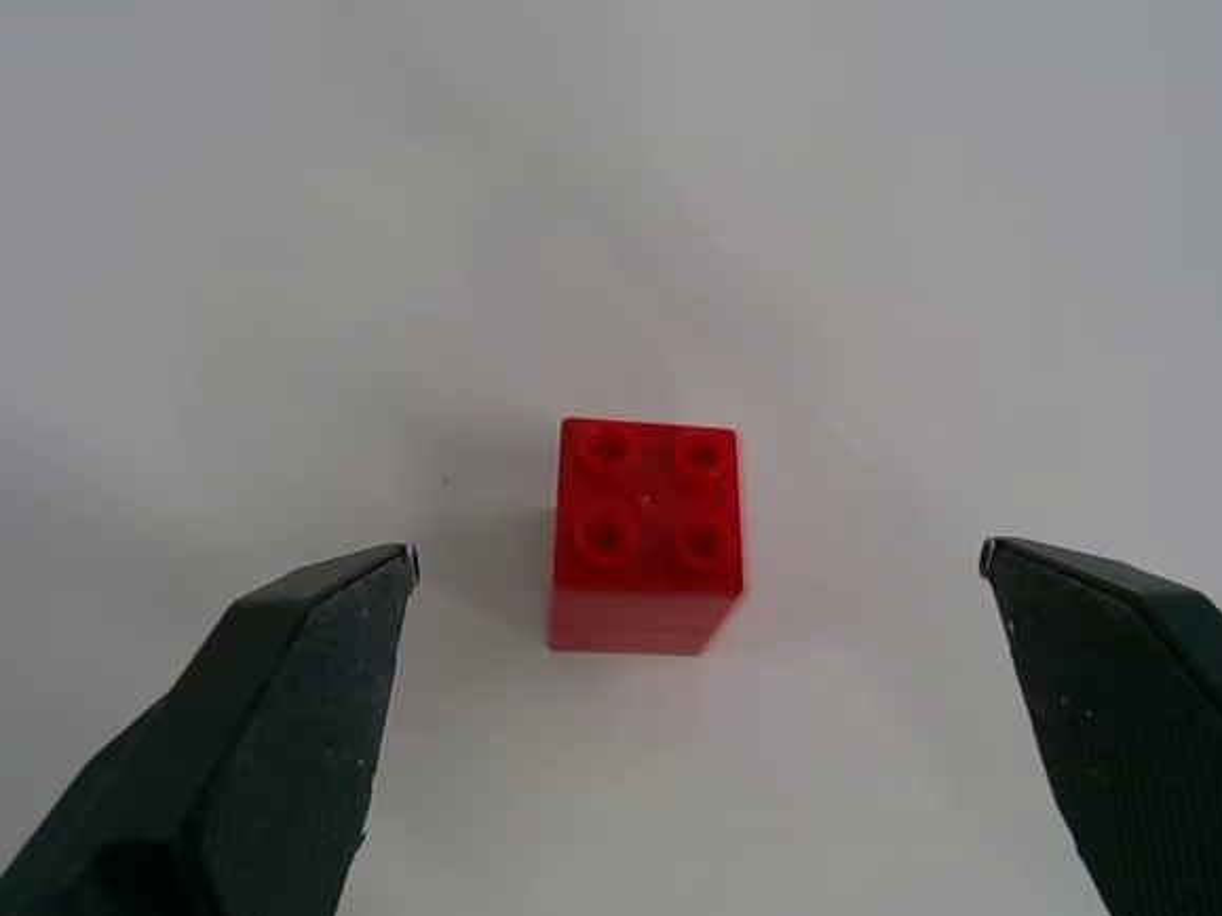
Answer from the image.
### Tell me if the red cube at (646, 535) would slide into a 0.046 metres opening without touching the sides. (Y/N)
Y

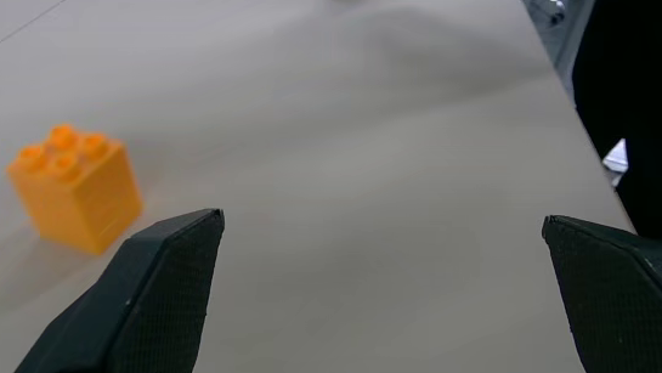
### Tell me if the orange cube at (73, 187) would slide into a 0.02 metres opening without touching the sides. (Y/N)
N

